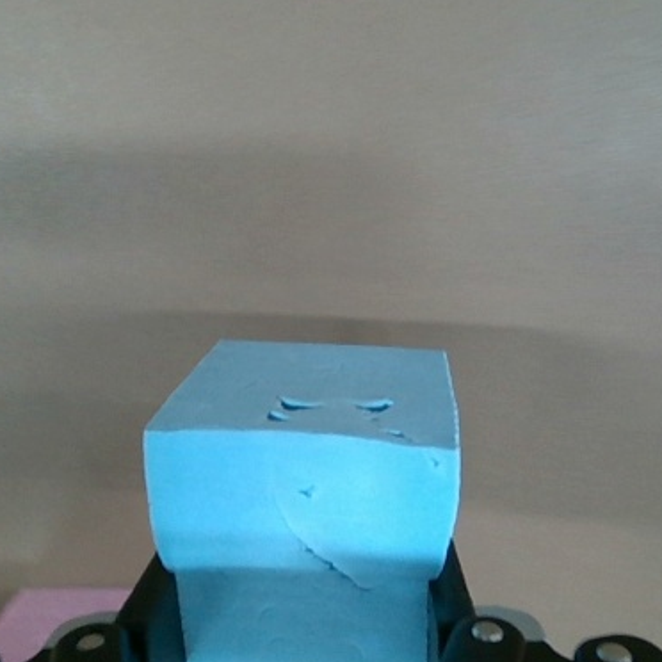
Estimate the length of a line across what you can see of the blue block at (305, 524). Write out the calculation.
Actual span ≈ 5.7 cm
Edges: (152, 518), (452, 531)
Span in the image = √((452 - 152)² + (531 - 518)²) = 300 px
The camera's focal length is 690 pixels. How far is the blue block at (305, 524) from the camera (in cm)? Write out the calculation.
Depth = focal length × actual span / span in the image = 690 × 5.7 / 300 = 13.1 cm
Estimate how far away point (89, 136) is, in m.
0.227
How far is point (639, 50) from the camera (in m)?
0.209
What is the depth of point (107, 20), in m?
0.219
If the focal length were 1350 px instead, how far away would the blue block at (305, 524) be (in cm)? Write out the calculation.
Depth = focal length × actual span / span in the image = 1350 × 5.7 / 300 = 25.6 cm
